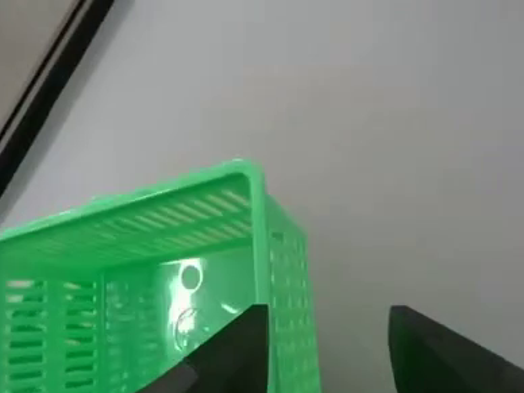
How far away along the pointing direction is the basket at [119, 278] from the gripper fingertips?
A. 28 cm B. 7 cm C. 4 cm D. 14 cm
D
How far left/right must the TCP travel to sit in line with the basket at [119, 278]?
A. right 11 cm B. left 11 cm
B
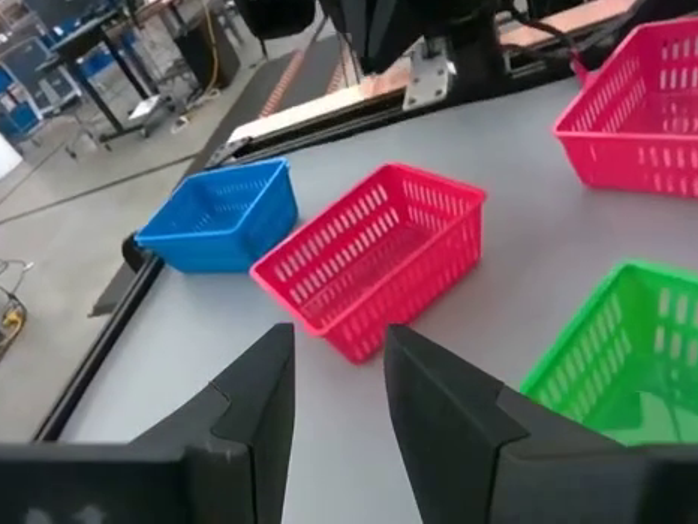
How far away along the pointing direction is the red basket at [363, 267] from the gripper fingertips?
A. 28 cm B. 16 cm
A
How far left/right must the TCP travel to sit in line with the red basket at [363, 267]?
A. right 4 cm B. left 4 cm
A
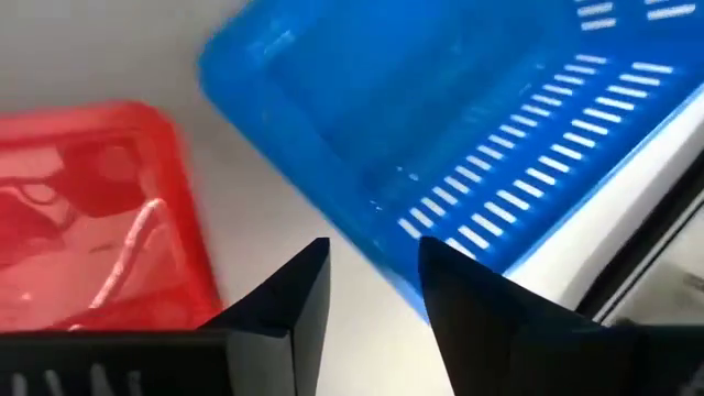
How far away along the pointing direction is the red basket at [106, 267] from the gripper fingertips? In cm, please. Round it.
2 cm
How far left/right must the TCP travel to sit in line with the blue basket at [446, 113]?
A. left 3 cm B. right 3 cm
B
